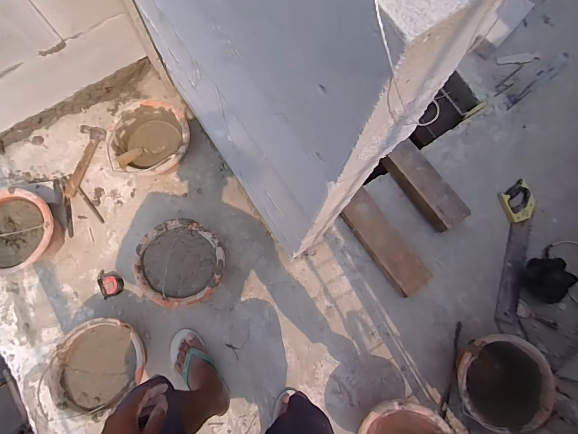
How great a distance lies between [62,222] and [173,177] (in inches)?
15.85

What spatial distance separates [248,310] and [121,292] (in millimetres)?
425

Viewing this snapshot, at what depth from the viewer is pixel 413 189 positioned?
3.769 feet

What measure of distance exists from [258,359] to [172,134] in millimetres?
822

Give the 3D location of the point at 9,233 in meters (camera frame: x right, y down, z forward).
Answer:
(-0.863, 0.051, 1.019)

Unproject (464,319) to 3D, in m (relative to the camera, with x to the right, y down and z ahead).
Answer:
(0.606, 0.354, 1.141)

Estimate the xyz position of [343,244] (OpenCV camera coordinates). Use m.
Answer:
(0.192, 0.097, 1.165)

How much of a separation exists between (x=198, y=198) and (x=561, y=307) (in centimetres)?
134.1

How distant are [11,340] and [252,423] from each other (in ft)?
2.686

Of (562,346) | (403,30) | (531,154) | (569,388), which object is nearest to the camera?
(403,30)

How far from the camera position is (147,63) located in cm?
130.5

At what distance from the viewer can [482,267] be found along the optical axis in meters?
1.178

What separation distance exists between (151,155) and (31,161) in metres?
0.463

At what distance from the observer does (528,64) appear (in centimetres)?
132.5

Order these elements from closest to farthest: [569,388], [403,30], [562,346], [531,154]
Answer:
[403,30] < [569,388] < [562,346] < [531,154]

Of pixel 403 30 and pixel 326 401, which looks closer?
pixel 403 30

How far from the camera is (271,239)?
1.157 meters

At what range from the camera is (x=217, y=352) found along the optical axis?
1075 mm

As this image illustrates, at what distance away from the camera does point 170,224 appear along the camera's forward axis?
3.308 feet

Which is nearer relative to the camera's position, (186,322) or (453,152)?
(186,322)

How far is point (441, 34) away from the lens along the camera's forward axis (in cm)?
15.8

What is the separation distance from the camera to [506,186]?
1254mm
